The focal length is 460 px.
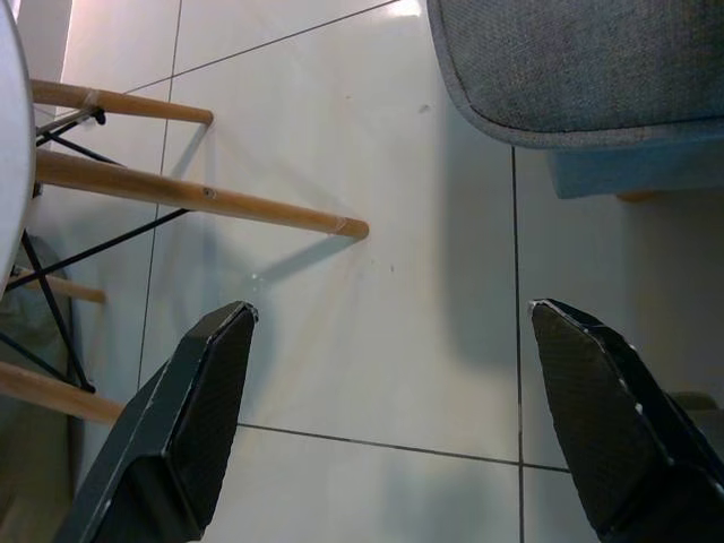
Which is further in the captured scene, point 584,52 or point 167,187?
point 167,187

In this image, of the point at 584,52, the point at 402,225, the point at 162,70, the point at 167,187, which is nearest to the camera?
the point at 584,52

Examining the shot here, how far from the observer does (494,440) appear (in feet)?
1.601

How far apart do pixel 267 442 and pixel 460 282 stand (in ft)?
1.121

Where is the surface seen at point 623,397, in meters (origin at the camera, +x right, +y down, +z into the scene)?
(0.042, 0.021, 0.075)

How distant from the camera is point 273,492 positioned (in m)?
0.607

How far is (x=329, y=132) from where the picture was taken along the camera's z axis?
27.43 inches

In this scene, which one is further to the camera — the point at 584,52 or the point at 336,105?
the point at 336,105

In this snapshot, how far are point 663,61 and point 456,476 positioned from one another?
0.453m

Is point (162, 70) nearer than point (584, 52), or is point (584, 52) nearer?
point (584, 52)

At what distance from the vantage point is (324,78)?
733 mm

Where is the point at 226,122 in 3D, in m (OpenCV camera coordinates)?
(-0.236, -0.249, 0.785)

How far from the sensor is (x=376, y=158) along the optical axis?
64.8 centimetres

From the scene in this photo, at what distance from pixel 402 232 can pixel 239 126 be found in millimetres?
366

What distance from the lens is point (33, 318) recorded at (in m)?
0.724

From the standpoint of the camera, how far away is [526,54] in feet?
0.620

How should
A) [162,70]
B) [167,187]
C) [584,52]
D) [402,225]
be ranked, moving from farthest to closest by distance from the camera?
[162,70], [402,225], [167,187], [584,52]

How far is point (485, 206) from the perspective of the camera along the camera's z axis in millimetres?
559

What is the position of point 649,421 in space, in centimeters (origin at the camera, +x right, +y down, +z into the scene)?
(4.3, 2.3, 6.9)

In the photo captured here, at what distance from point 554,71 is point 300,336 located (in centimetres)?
51.1

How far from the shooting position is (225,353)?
0.089 metres
